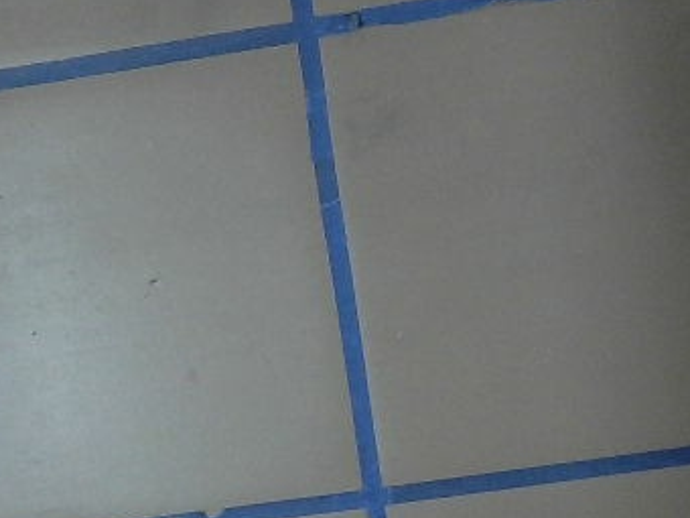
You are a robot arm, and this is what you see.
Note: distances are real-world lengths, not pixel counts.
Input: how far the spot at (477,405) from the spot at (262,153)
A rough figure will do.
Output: around 17 cm
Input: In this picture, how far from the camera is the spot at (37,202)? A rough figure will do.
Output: around 46 cm
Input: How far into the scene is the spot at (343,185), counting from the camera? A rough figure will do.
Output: around 46 cm
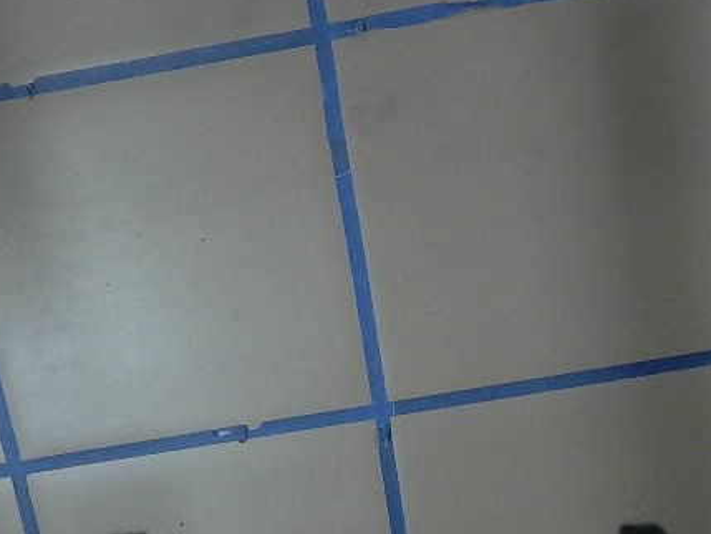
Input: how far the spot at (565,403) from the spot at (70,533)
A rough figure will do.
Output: around 34 cm
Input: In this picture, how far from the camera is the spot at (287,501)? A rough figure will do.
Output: around 51 cm
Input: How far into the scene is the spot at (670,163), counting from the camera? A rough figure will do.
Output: around 48 cm
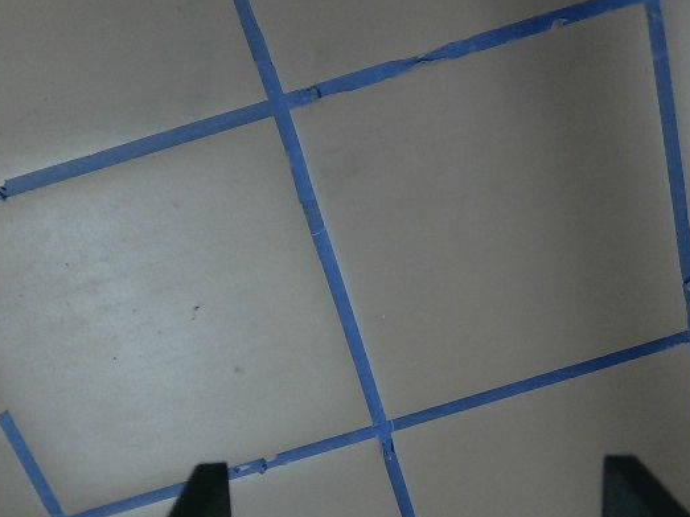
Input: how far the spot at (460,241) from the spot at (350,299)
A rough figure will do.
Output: around 8 cm
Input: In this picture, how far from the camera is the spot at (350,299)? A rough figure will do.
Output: around 42 cm
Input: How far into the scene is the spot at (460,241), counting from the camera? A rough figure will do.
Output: around 41 cm
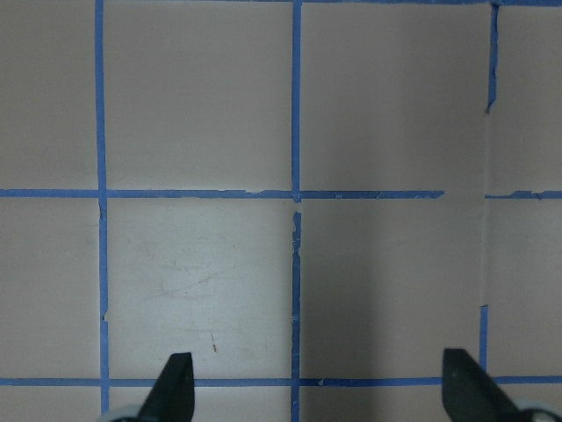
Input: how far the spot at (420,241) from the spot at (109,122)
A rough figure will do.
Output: around 41 cm
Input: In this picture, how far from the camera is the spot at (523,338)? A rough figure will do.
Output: around 53 cm
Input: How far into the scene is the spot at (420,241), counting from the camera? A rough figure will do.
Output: around 51 cm
